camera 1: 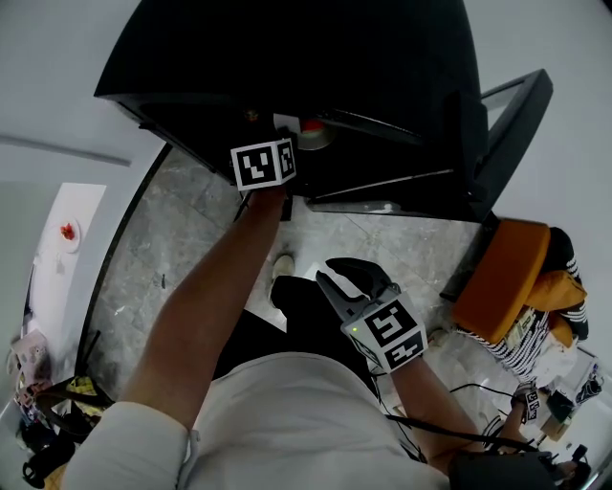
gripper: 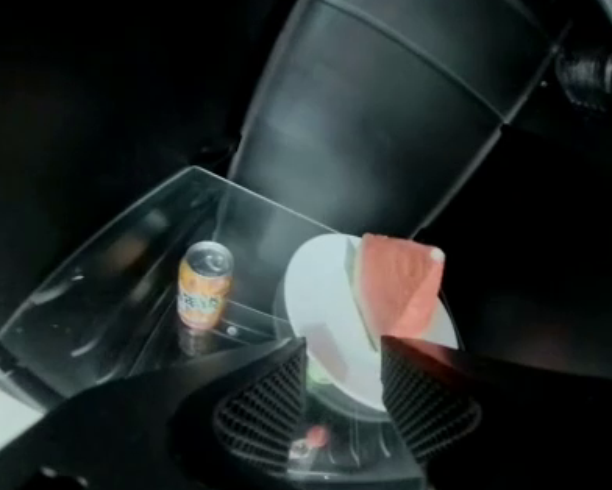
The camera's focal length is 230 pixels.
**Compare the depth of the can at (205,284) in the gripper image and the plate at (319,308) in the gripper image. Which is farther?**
can

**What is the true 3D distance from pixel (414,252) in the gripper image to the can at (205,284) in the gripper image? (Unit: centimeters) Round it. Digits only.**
23

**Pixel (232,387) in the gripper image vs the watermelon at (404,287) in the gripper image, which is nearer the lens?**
pixel (232,387) in the gripper image

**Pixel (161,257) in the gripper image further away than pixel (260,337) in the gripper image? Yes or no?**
no

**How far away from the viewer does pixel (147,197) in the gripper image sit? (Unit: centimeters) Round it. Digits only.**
18

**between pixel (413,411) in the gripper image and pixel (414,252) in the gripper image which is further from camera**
pixel (414,252) in the gripper image

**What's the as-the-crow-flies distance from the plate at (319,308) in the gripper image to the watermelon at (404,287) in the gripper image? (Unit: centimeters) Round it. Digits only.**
6

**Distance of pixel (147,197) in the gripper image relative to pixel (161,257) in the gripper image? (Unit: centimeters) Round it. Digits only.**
8

